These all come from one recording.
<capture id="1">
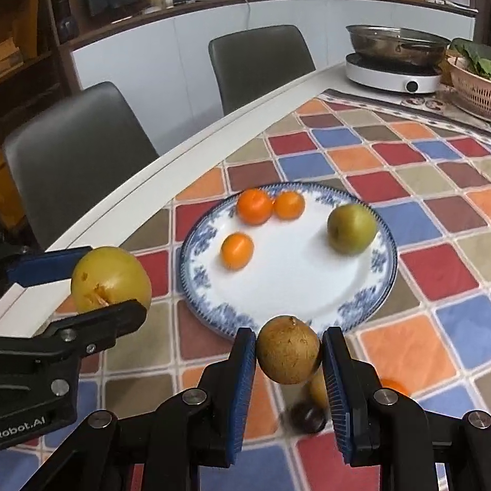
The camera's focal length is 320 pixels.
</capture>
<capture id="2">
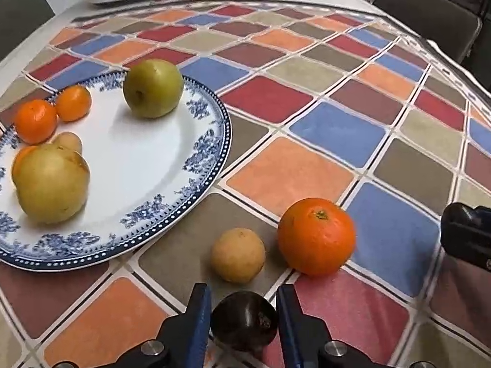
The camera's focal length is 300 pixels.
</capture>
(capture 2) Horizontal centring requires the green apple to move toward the right.
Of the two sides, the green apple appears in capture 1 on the right.
